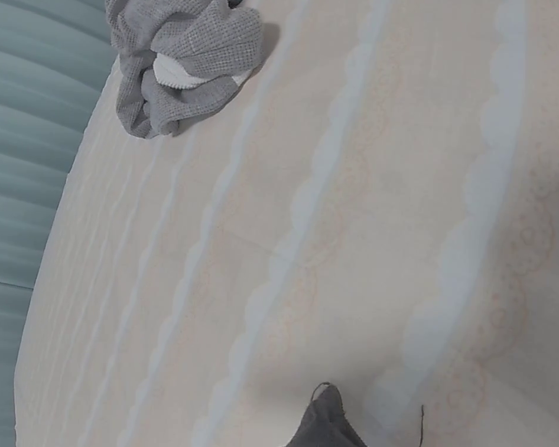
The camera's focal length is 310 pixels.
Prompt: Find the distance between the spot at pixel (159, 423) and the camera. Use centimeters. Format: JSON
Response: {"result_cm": 17.1}

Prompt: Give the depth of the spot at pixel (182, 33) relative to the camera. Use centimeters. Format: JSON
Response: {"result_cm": 22.7}

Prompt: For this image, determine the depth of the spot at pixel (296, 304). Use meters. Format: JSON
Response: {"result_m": 0.143}

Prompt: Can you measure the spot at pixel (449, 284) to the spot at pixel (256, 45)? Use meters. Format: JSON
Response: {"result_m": 0.212}

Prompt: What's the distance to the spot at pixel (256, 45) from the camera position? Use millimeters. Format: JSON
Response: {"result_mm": 231}

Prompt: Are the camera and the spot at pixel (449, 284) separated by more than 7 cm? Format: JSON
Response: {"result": true}

